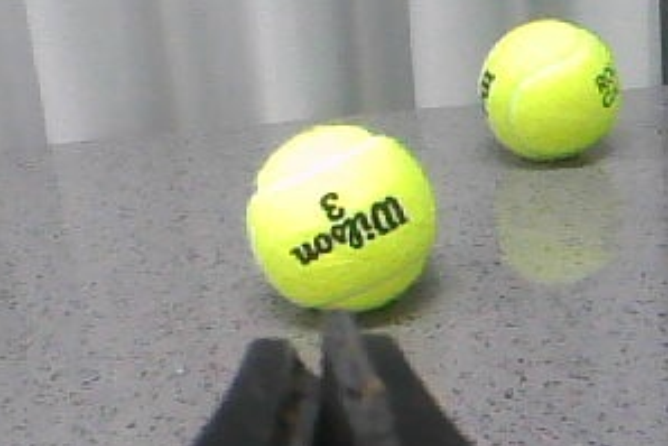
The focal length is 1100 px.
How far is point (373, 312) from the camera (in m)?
0.401
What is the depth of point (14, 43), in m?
0.675
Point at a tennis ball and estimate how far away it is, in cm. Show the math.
Pixel: (341, 220)
Edge pixels: (247, 218), (433, 218)
Size in the image = 433 − 247 = 186 px
Real size ≈ 6.6 cm
Distance = focal length × real size / size in the image = 1100 × 6.6 / 186 = 39.0 cm
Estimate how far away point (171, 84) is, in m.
0.696
